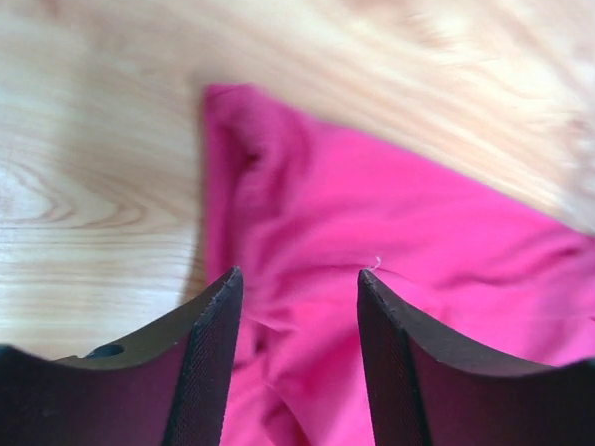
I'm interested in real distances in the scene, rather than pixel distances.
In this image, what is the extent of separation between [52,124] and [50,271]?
6.2cm

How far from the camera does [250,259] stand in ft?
0.678

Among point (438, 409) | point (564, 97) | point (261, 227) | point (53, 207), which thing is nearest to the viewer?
point (438, 409)

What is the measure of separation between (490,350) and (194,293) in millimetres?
158

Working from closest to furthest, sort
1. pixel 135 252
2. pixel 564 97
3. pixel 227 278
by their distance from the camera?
pixel 227 278, pixel 135 252, pixel 564 97

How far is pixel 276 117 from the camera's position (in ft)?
0.672

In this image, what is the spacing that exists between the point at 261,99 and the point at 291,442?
0.648 ft

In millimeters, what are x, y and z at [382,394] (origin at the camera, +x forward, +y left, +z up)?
(104, -23, -46)

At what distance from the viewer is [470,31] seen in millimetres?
282

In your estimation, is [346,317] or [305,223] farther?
[346,317]

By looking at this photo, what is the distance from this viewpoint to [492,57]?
30.1cm

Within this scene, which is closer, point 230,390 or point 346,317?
point 230,390

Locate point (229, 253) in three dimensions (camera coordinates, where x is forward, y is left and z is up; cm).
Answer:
(20.4, 3.5, -1.6)

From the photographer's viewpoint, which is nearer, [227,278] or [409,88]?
[227,278]

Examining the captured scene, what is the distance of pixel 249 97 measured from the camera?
197mm

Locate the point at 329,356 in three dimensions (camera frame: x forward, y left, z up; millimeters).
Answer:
(249, -21, -86)

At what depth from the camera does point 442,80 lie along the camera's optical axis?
0.276 m

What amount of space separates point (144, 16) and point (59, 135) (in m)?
0.063

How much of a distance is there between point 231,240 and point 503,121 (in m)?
0.257

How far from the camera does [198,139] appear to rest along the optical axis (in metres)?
0.192

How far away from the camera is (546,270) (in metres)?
0.402

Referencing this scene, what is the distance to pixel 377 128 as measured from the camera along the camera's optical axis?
0.827 feet

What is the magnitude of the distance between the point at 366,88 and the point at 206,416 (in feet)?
0.678
